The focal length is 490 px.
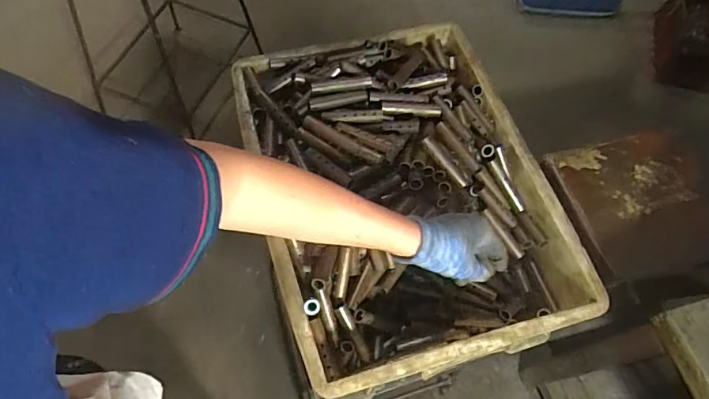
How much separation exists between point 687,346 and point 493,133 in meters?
0.447

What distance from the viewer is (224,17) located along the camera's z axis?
5.598 ft

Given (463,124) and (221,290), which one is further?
(221,290)

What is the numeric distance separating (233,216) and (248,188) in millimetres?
29

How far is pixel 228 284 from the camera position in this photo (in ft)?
4.543

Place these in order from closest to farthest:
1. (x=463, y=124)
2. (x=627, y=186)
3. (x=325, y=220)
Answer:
(x=325, y=220), (x=463, y=124), (x=627, y=186)

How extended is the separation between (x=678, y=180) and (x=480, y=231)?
33.67 inches

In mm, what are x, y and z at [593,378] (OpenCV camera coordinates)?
(627, 471, 1273)

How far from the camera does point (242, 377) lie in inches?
50.29

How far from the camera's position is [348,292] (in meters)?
0.579

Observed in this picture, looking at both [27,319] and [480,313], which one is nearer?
[27,319]

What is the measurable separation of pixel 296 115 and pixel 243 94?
0.301 feet

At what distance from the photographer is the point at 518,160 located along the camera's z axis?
0.634 m

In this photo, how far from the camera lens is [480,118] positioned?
0.668 m

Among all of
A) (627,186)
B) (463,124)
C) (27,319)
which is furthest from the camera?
(627,186)

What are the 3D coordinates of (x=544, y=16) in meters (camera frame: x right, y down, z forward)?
(0.827, -0.796, 2.125)

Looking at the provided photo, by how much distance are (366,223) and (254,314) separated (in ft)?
3.272

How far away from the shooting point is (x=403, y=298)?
63.5 cm

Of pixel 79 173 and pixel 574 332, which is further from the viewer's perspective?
pixel 574 332

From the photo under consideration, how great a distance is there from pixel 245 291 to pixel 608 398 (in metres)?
1.008

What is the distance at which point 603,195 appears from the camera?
1.106 metres

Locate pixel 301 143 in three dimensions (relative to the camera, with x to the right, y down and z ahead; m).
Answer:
(-0.065, -0.069, 0.599)

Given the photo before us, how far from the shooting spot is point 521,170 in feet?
2.047
